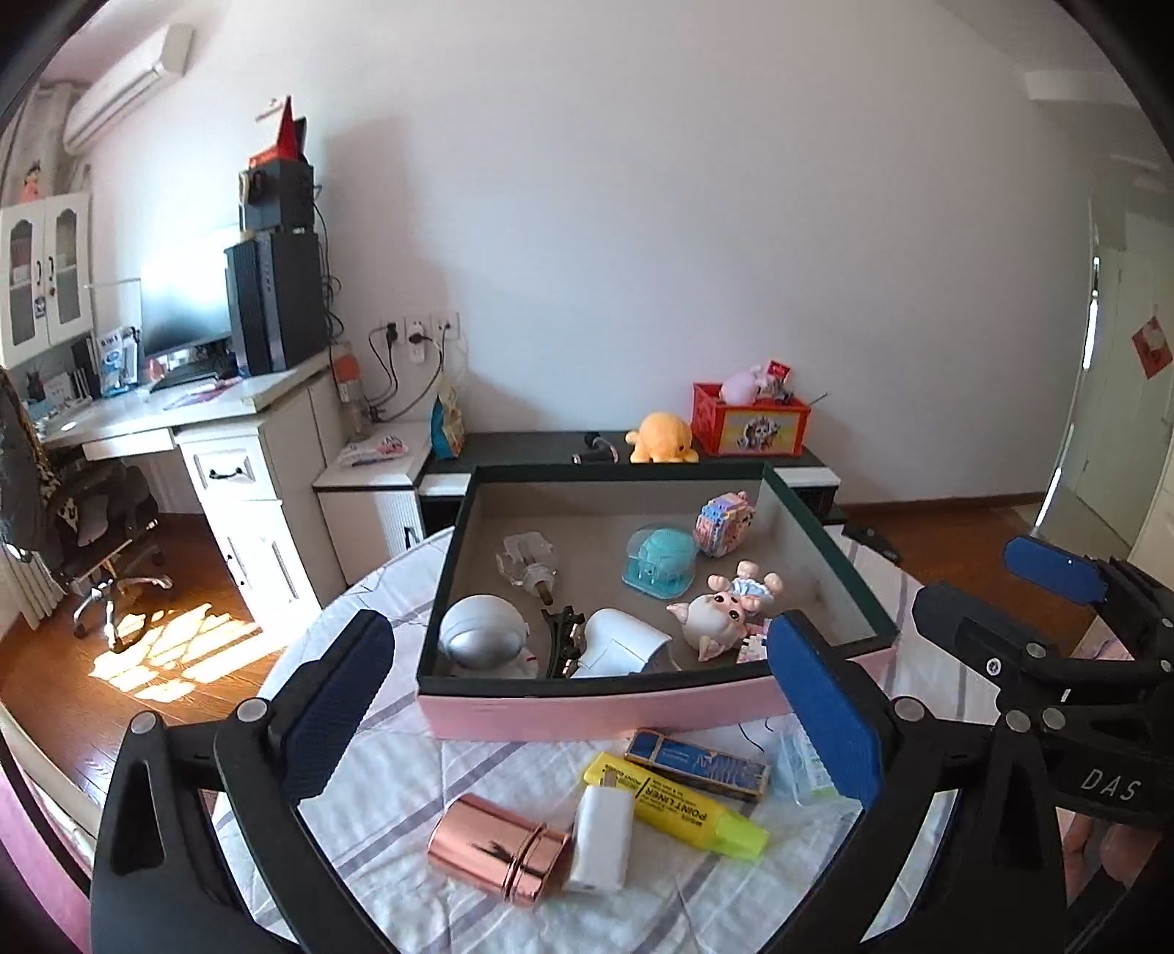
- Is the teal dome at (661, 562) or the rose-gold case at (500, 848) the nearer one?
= rose-gold case
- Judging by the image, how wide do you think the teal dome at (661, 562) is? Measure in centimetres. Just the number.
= 5
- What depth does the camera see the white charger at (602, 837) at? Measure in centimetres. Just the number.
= 15
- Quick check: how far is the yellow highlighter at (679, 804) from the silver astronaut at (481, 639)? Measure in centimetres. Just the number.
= 13
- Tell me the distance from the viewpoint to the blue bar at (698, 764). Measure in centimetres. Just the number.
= 20
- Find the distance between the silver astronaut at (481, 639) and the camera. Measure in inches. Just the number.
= 9
